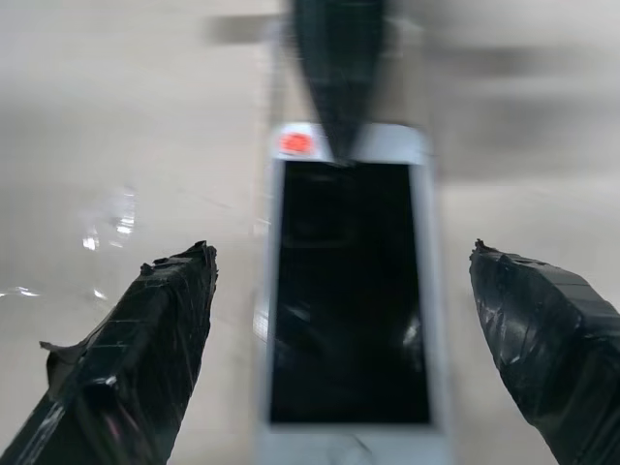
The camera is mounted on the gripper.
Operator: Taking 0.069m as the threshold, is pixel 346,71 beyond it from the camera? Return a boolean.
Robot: true
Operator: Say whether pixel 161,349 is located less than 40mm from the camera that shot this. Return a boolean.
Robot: false
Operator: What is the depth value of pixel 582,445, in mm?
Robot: 61mm
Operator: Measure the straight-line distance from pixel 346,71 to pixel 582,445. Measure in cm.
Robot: 10.5cm
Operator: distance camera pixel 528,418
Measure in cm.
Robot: 7.3cm
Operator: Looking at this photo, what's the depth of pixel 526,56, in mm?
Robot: 152mm
